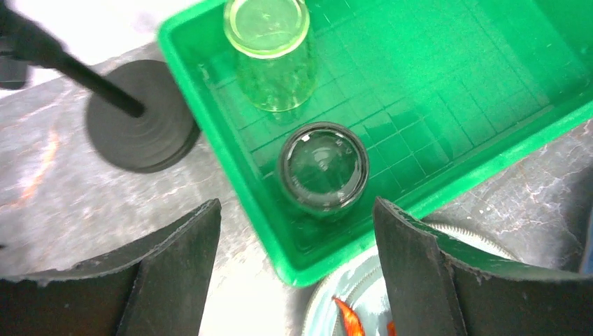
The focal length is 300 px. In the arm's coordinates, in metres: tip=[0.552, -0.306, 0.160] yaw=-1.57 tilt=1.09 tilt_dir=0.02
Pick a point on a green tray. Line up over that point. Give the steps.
Green tray: pixel (456, 76)
Going straight down, the gripper lands at: (303, 220)
Offset right in the image ≈ 0.155 m
Offset up in the image ≈ 0.141 m
Image right, in the arm's axes = (cos(yaw), sin(yaw)) = (cos(-1.57), sin(-1.57)) = (0.001, -1.000)
Image up, in the arm's axes = (-sin(yaw), cos(yaw)) = (1.000, 0.001)
Move = offset right × image right + offset up × image up = 0.155 × (0.001, -1.000) + 0.141 × (1.000, 0.001) = (0.141, -0.155) m
New position = tip + move = (0.552, -0.306) + (0.141, -0.155) = (0.693, -0.461) m
Distance to move = √(0.141² + (-0.155)²) = 0.210 m
Lined up to begin with (within 0.02 m)? 0.210 ≥ 0.02, so no
